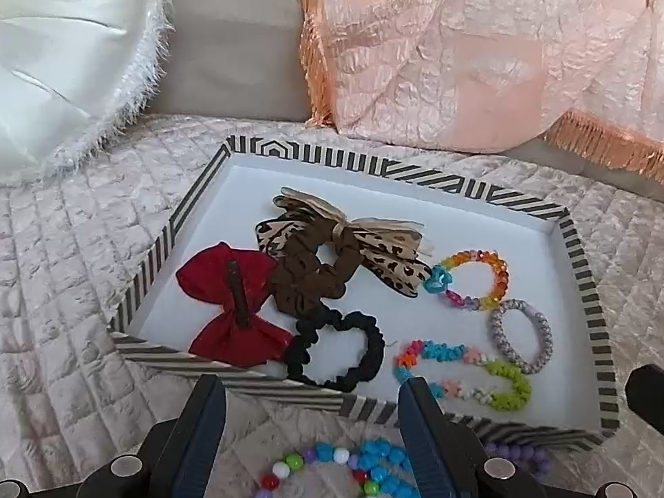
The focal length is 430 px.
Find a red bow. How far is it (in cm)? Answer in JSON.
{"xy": [232, 279], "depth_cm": 28.0}
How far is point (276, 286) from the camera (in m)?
0.289
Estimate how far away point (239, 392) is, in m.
0.255
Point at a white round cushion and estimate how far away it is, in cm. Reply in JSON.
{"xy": [38, 25], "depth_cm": 29.1}
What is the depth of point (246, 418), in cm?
24.5
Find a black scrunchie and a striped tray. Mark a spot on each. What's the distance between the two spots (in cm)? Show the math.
Black scrunchie: pixel (298, 357), depth ≈ 25.9 cm
Striped tray: pixel (573, 406), depth ≈ 25.4 cm
Gap in the image plane ≈ 20.0 cm
Depth gap = 25.9 - 25.4 = 0.5 cm
Total distance = √(gap in the image plane² + depth gap²) = √(20.0² + 0.5²) = 20.0 cm
